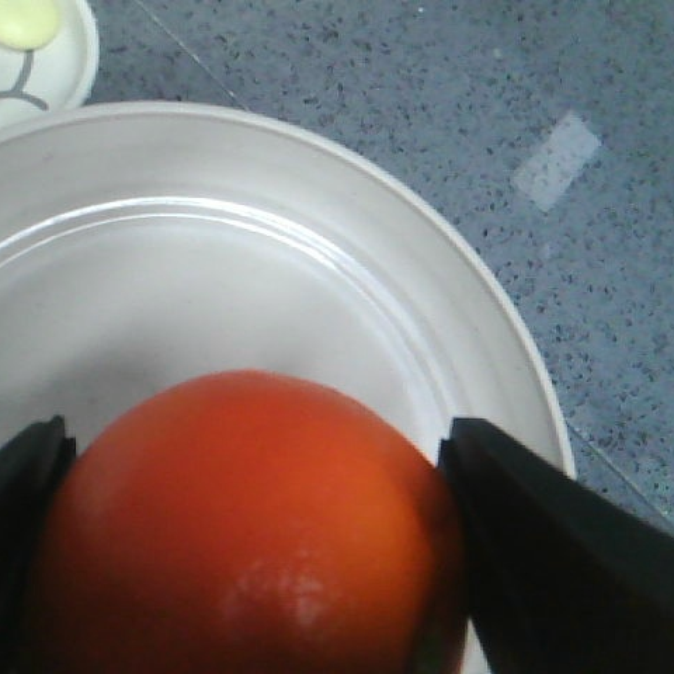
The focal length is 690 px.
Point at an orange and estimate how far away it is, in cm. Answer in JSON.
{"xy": [250, 525], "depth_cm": 8.6}
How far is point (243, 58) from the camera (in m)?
0.216
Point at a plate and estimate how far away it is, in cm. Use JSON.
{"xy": [97, 256], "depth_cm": 18.3}
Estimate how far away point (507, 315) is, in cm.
18.7
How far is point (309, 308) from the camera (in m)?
0.196
